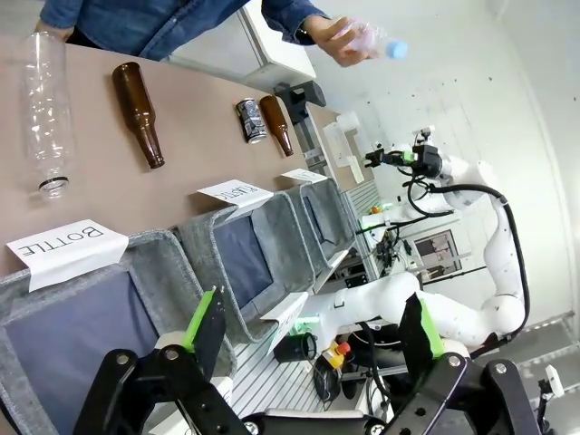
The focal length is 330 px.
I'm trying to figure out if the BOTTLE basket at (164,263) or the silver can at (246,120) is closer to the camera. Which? BOTTLE basket
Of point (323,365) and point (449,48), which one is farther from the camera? point (449,48)
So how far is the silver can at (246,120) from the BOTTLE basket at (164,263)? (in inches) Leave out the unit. 22.0
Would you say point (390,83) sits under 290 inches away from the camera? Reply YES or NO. YES
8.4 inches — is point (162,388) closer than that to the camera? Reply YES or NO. YES
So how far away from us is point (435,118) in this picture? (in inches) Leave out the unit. 143.4
